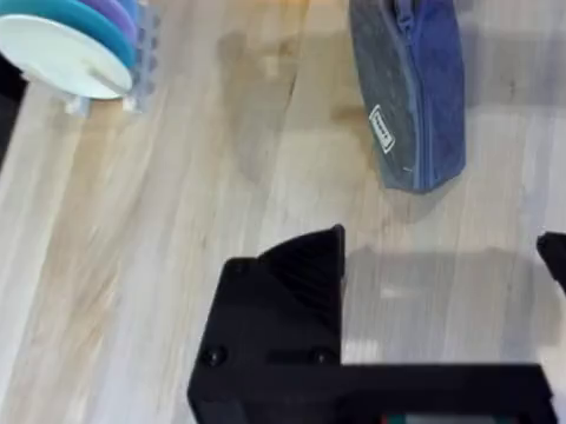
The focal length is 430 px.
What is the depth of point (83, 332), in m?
0.422
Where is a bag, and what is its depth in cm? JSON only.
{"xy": [405, 30], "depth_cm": 31.6}
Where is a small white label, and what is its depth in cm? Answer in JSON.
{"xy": [384, 134], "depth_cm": 37.4}
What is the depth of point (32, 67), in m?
0.418
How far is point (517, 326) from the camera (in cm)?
35.8
